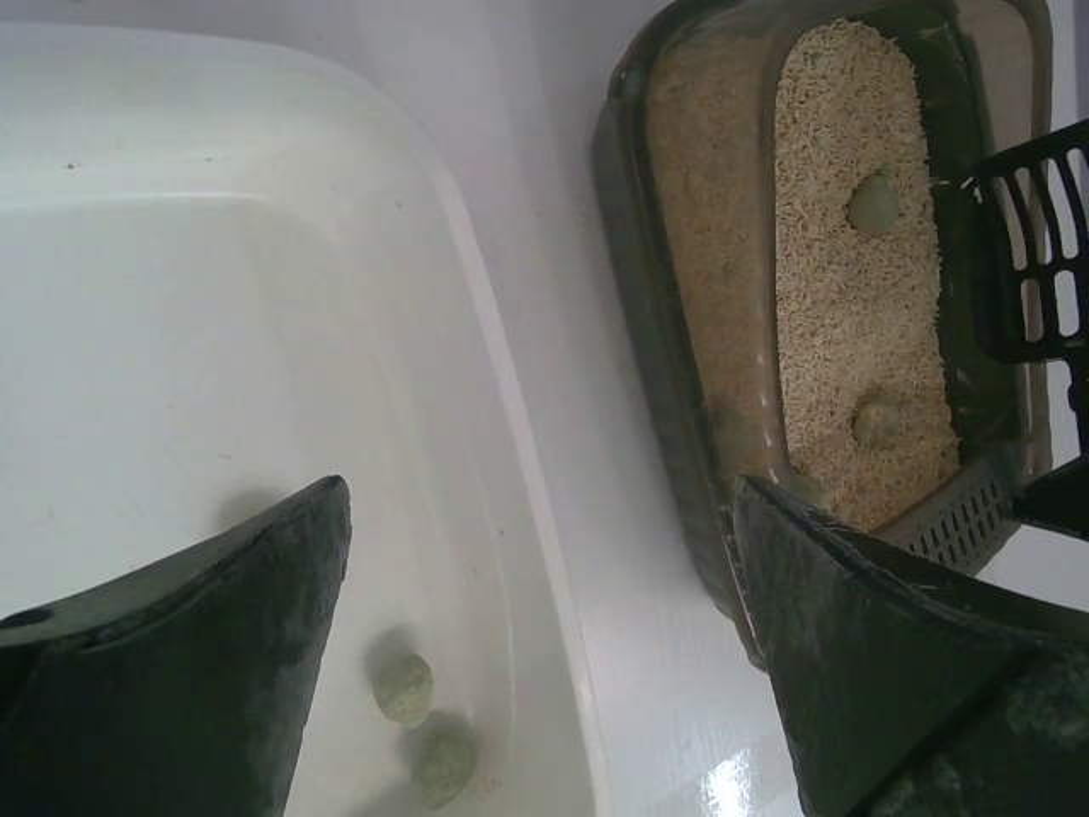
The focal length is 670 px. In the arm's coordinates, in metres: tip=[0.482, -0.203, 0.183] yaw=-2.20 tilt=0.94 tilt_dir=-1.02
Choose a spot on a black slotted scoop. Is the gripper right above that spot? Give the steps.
Black slotted scoop: pixel (1014, 288)
Going straight down, the gripper lands at: (373, 441)
Offset right in the image ≈ 0.309 m
Offset up in the image ≈ 0.074 m
Image right, in the arm's axes = (cos(yaw), sin(yaw)) = (cos(-2.20), sin(-2.20)) = (-0.589, -0.808)
Image up, in the arm's axes = (-sin(yaw), cos(yaw)) = (0.808, -0.589)
Move = offset right × image right + offset up × image up = 0.309 × (-0.589, -0.808) + 0.074 × (0.808, -0.589) = (-0.122, -0.293) m
Goal = tip + move = (0.482, -0.203) + (-0.122, -0.293) = (0.360, -0.496) m
Length of the move = √((-0.122)² + (-0.293)²) = 0.317 m
Lined up (within 0.02 m)? 0.317 ≥ 0.02, so no
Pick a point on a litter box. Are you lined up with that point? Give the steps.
Litter box: pixel (980, 51)
Going straight down, the gripper lands at: (373, 441)
Offset right in the image ≈ 0.324 m
Offset up in the image ≈ 0.211 m
Image right, in the arm's axes = (cos(yaw), sin(yaw)) = (cos(-2.20), sin(-2.20)) = (-0.589, -0.808)
Image up, in the arm's axes = (-sin(yaw), cos(yaw)) = (0.808, -0.589)
Move = offset right × image right + offset up × image up = 0.324 × (-0.589, -0.808) + 0.211 × (0.808, -0.589) = (-0.020, -0.386) m
Goal = tip + move = (0.482, -0.203) + (-0.020, -0.386) = (0.462, -0.589) m
Length of the move = √((-0.020)² + (-0.386)²) = 0.387 m
Lined up (within 0.02 m)? 0.387 ≥ 0.02, so no
